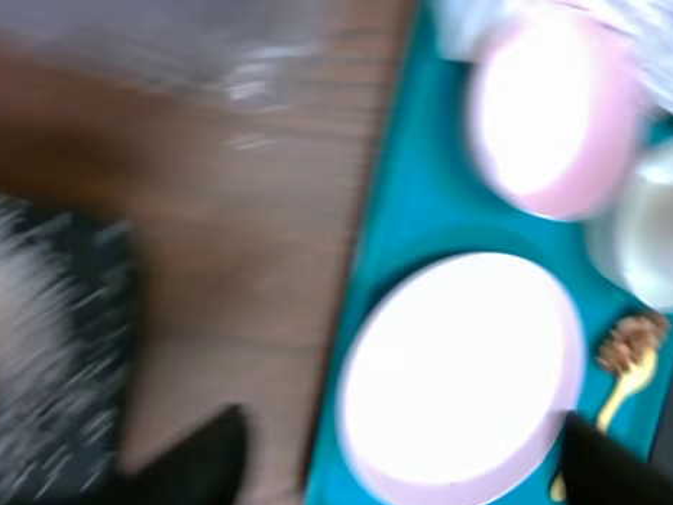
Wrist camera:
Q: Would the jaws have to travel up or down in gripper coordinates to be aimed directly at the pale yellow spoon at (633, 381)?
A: In gripper coordinates, pointing straight at the pale yellow spoon at (633, 381) requires the gripper to move down.
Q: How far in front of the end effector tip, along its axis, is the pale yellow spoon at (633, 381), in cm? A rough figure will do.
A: Along the tool axis, the pale yellow spoon at (633, 381) sits beyond the tool tip by 24 cm.
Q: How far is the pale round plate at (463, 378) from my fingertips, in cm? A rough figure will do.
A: From the end effector fingertips to the pale round plate at (463, 378) it is 25 cm.
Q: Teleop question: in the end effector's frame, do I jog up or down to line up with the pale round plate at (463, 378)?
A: For pointing at the pale round plate at (463, 378), the required vertical shift in gripper coordinates is down.
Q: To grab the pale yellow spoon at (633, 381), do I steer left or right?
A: With respect to the fingers, the pale yellow spoon at (633, 381) is located on the right.
